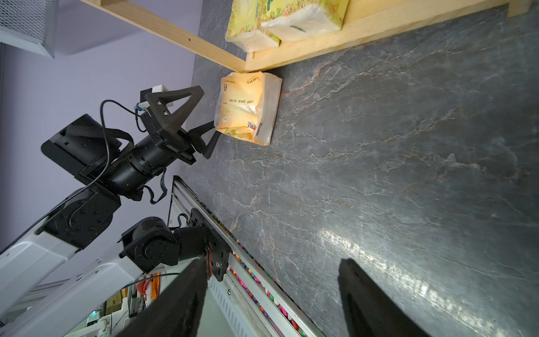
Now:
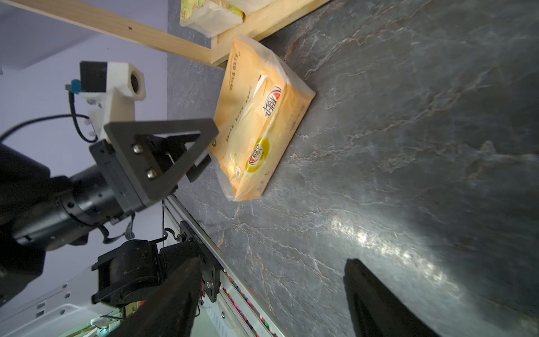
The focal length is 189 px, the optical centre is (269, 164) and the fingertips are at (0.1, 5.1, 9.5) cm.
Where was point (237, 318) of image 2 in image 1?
[242, 295]
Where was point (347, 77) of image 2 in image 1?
[361, 100]
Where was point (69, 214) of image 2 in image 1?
[133, 167]
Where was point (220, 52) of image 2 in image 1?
[254, 66]
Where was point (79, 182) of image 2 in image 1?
[137, 147]
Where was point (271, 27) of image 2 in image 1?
[302, 56]
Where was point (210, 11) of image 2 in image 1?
[256, 36]
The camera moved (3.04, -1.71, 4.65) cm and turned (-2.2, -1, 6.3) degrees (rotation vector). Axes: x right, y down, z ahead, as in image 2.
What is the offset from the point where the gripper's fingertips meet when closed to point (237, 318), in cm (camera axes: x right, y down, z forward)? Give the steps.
Match in image 1: (242, 295)
Lens distortion: small
Without the rotation = (242, 295) rotated by (2.2, 1, -6.3) degrees = (260, 286)
Disparity in y = 286 - 318 = -32 px
Pixels from centre = 286 - 164 = 122 px
Depth = (focal length × move down - pixels from centre × move ahead) / disparity = (189 × (-1.71) - 122 × 4.65) / (-32) = (-323.19 - 567.3) / (-32) = -890.49 / (-32) = 27.8 cm
Right of the camera ≈ -4.8 cm
Down from the camera ≈ 21.2 cm
Offset = (right, down, depth) - fingertips = (-4.8, 21.2, 27.8) - (0.1, 5.1, 9.5) = (-4.9, 16.1, 18.3) cm
Between the fingers? no
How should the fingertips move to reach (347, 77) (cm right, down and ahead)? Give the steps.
Match in image 1: (361, 100)
Lens distortion: small
Without the rotation = (361, 100) rotated by (2.2, 1, -6.3) degrees = (358, 81)
Disparity in x = 358 - 347 = 11 px
Pixels from centre = 358 - 269 = 89 px
Depth = (focal length × move right - pixels from centre × move ahead) / disparity = (189 × 3.04 - 89 × 4.65) / 11 = (574.56 - 413.85) / 11 = 160.71 / 11 = 14.6 cm
Right of the camera ≈ 5.9 cm
Down from the camera ≈ -6.3 cm
Offset = (right, down, depth) - fingertips = (5.9, -6.3, 14.6) - (0.1, 5.1, 9.5) = (5.8, -11.4, 5.1) cm
Between the fingers? no
